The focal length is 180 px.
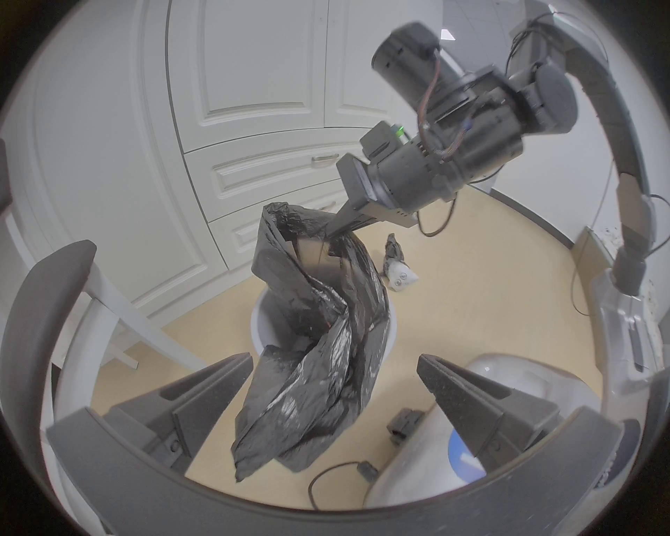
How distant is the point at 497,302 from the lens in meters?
0.579

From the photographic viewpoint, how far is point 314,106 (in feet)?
1.333

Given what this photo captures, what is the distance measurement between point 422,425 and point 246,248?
0.604m

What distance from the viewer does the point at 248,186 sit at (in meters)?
0.431

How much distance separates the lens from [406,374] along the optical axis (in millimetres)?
413

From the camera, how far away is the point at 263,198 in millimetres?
484

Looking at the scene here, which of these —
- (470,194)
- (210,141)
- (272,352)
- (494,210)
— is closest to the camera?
(272,352)

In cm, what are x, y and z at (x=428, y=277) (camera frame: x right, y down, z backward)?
(37.0, 3.9, -66.0)

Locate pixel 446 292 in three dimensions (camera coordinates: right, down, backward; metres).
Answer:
(0.423, 0.091, -0.613)

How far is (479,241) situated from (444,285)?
1.723 ft

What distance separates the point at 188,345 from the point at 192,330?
5.4cm

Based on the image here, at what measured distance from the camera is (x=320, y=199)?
635mm

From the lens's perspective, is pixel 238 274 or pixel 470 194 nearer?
pixel 238 274

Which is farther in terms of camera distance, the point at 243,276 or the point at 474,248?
the point at 474,248

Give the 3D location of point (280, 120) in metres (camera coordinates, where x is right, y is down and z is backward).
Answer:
(-0.137, -0.381, -0.376)

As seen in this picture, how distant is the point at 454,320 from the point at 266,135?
783 millimetres

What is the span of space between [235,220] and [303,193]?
0.776 feet

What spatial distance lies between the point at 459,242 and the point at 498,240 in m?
0.383

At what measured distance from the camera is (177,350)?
22.0 cm

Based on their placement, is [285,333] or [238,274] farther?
[238,274]

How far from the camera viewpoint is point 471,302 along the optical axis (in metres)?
0.582

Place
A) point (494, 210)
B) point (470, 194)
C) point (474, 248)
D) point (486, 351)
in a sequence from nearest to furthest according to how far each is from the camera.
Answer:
point (486, 351) < point (474, 248) < point (494, 210) < point (470, 194)

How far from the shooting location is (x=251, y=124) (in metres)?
0.337
